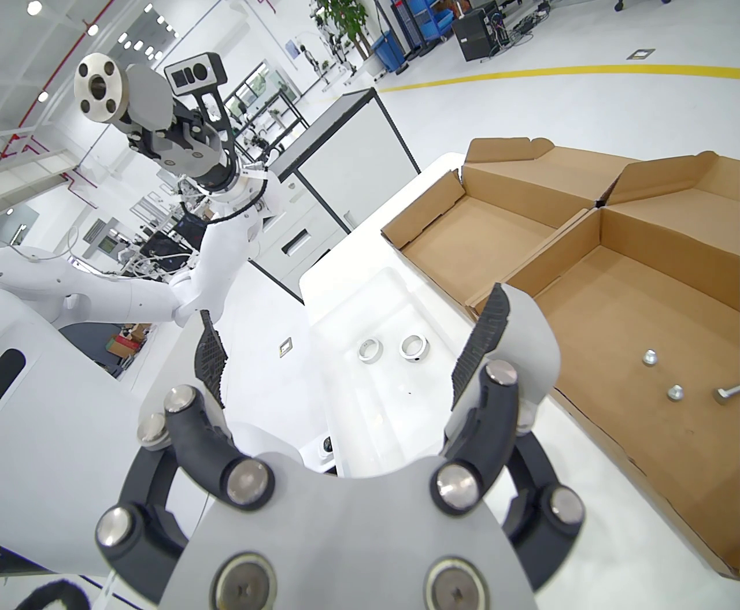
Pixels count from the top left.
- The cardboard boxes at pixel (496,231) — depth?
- 0.508 meters
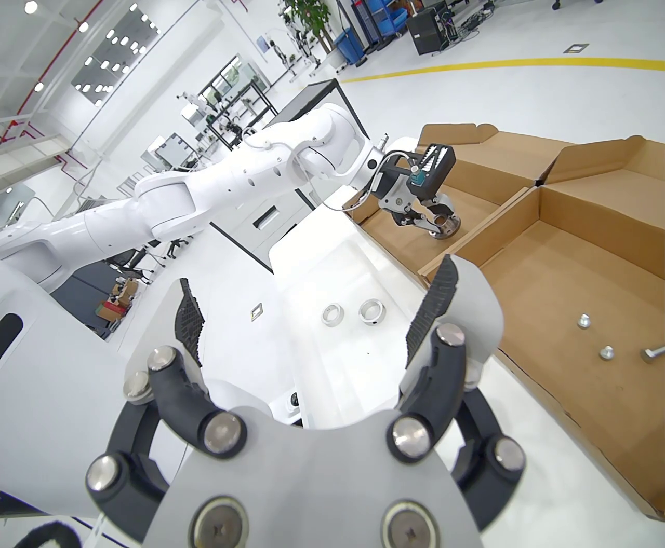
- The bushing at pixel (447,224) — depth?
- 0.437 meters
